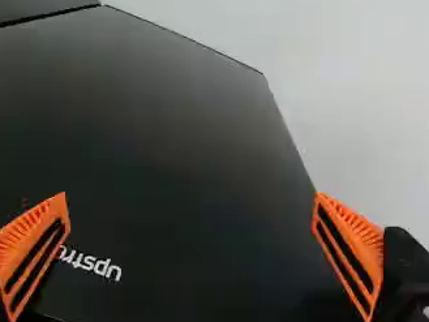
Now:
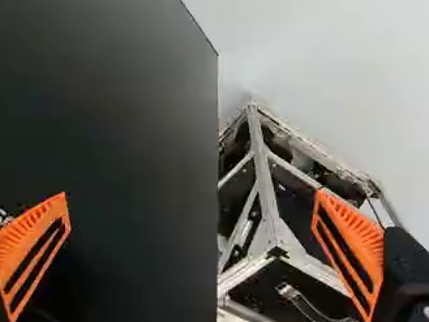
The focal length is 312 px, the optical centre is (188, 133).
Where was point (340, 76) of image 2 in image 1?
[329, 148]
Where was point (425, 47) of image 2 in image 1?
[405, 121]
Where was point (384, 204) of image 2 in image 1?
hidden
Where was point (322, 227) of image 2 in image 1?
on the gripper
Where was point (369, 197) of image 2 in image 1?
hidden
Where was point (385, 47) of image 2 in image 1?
[367, 122]
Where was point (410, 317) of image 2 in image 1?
on the gripper
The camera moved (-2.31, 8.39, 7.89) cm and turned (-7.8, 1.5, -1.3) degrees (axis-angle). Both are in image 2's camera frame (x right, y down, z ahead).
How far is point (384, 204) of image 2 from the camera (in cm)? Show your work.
Match in image 1: hidden, so can't triangulate
Depth ≈ 97.2 cm
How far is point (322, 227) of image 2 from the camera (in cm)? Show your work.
Match in image 1: it moves with the camera, so can't triangulate
Depth ≈ 17.0 cm
